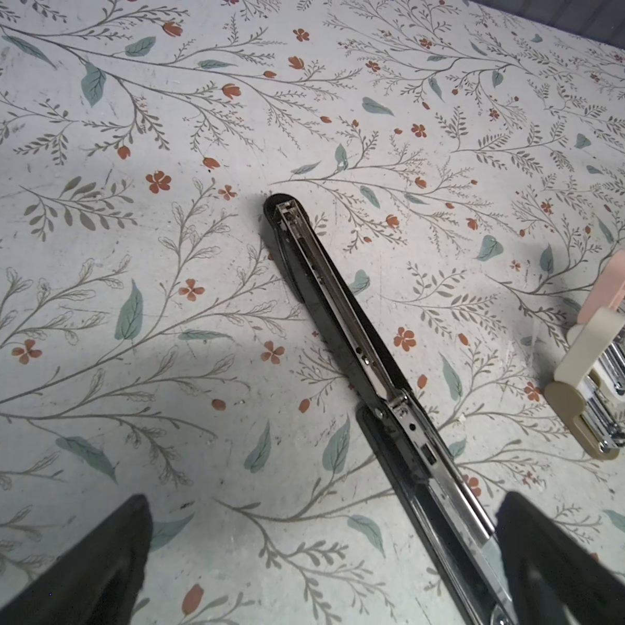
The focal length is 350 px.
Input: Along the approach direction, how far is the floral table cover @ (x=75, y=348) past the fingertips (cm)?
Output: 10.3 cm
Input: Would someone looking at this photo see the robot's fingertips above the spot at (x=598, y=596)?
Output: yes
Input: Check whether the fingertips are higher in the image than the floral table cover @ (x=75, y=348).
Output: no
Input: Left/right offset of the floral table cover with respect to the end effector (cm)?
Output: left 13.4 cm
